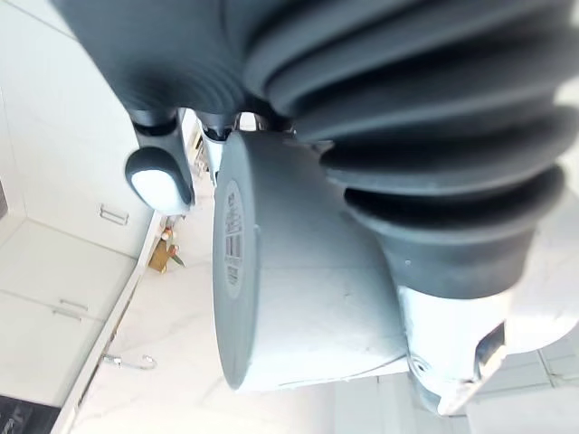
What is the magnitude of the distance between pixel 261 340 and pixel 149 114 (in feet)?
0.26

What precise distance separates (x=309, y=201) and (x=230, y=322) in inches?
1.98

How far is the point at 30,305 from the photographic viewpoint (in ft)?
4.20

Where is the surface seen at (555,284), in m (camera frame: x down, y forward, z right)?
(0.020, 0.089, 0.085)

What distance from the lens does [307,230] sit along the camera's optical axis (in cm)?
7.4

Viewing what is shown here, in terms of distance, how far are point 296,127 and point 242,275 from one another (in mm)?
45

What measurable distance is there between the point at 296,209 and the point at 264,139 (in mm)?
27

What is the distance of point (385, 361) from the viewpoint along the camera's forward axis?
85mm

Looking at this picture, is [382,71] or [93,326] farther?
[93,326]

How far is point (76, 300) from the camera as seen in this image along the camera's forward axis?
137.4 cm

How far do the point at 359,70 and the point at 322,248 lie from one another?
1.64 inches

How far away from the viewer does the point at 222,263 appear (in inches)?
4.25

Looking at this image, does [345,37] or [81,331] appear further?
[81,331]

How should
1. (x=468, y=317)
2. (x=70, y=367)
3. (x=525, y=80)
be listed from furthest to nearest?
(x=70, y=367) > (x=468, y=317) > (x=525, y=80)

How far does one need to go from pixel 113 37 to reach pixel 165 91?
0.061ft

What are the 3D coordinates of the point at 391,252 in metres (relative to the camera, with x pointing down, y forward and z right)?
(0.007, 0.068, 0.024)

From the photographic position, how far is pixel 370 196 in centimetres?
6.5

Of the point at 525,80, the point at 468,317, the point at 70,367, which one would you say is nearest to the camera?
the point at 525,80

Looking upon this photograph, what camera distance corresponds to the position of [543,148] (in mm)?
50

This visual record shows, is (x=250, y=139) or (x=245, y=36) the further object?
(x=250, y=139)

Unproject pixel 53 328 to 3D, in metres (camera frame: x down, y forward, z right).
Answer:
(0.489, 1.282, -1.133)

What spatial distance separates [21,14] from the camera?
88.2 cm

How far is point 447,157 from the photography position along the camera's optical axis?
0.161 ft
